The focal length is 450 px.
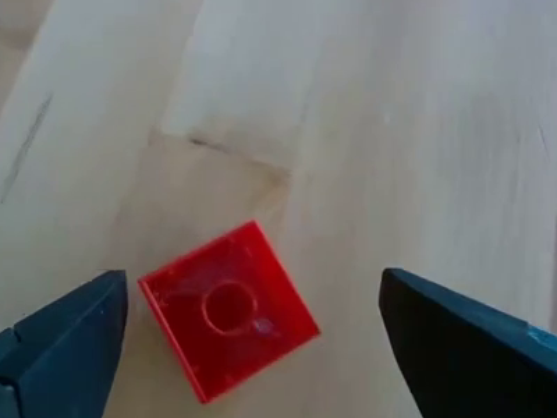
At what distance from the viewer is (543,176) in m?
0.16

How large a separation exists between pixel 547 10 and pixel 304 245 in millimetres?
136

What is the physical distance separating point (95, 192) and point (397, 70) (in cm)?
10.8

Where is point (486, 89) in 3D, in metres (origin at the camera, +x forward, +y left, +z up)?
(0.167, -0.071, 0.041)

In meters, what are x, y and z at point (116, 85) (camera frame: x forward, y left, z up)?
(0.136, 0.050, 0.038)

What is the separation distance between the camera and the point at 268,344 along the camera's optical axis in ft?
0.34

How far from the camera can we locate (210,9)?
151 mm

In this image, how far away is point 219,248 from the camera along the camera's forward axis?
0.11 metres

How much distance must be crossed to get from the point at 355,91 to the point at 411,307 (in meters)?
0.08

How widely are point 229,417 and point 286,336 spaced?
0.03 meters

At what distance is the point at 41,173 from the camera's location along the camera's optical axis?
12.3 centimetres

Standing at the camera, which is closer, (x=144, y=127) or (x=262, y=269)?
(x=262, y=269)

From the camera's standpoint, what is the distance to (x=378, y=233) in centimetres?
14.2

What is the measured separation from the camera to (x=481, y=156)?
15.8cm

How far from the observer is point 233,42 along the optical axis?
0.491 feet

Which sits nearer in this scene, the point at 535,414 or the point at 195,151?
the point at 535,414

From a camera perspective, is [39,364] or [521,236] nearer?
[39,364]

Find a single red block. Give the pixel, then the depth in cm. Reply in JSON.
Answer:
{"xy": [229, 312], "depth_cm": 10.5}
